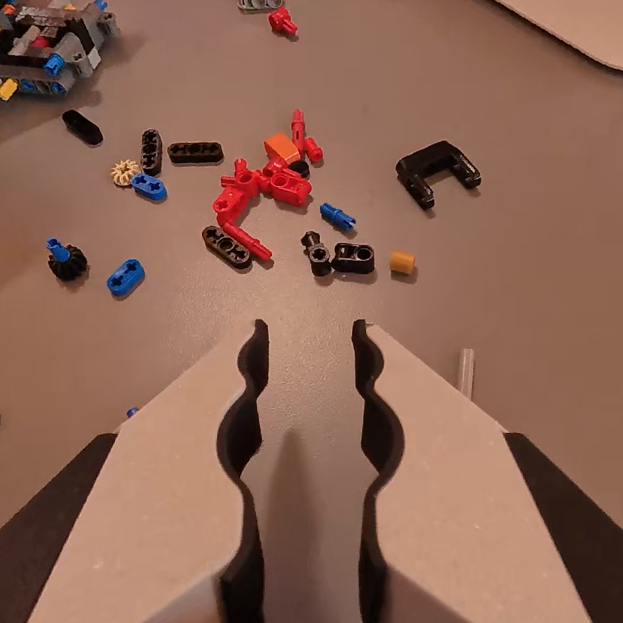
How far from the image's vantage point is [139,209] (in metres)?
0.227

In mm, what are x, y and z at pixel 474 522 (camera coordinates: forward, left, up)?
(74, -24, -31)

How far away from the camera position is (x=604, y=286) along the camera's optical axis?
0.190 m

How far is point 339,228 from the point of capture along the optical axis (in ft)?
0.701

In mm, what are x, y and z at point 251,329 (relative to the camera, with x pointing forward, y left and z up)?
(127, 14, -5)

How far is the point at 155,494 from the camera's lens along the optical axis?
0.078 metres

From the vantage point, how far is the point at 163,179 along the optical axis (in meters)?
0.235

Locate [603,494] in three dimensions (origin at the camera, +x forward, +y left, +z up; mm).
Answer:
(152, -87, -55)

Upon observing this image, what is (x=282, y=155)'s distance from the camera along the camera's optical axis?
22.7 centimetres

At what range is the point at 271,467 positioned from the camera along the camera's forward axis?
0.165 meters

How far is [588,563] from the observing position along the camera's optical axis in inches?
2.66

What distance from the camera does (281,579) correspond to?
0.480 ft
